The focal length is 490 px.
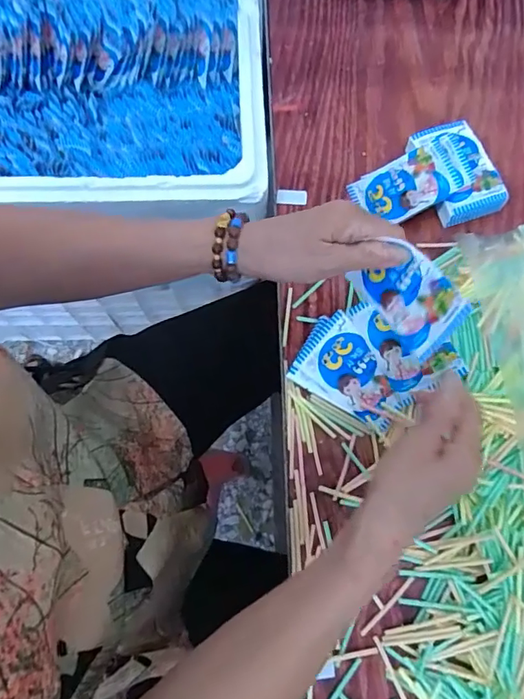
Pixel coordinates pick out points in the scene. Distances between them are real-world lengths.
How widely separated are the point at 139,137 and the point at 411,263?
18.68 inches

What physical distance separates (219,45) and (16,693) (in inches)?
27.07

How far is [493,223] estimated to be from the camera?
0.512 m

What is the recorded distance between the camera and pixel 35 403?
1.019ft

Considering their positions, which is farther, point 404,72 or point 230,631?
point 404,72

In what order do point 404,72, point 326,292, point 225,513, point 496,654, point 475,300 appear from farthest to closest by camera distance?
point 225,513 > point 404,72 > point 326,292 > point 475,300 > point 496,654

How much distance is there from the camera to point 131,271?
370 mm

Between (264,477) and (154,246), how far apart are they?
779 mm

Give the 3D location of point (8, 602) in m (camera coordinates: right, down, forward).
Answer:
(-0.110, 0.110, 0.224)

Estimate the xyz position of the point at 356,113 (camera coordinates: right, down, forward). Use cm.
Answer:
(11.2, -27.8, 55.6)

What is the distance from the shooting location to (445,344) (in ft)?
1.450

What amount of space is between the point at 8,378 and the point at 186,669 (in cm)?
22.1

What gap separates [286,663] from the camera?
318 mm

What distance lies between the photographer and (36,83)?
68.3 cm

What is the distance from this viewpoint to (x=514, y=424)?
42.1 cm

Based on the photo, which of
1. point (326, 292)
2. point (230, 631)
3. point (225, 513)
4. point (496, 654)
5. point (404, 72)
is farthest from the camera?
point (225, 513)

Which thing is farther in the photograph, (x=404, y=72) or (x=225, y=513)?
(x=225, y=513)

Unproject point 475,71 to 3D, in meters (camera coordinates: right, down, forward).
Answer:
(0.264, -0.344, 0.578)

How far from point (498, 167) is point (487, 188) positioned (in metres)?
0.050

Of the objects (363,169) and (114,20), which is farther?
(114,20)

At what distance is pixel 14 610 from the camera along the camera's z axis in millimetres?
225

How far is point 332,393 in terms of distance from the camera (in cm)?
46.0

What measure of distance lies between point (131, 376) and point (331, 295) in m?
0.250
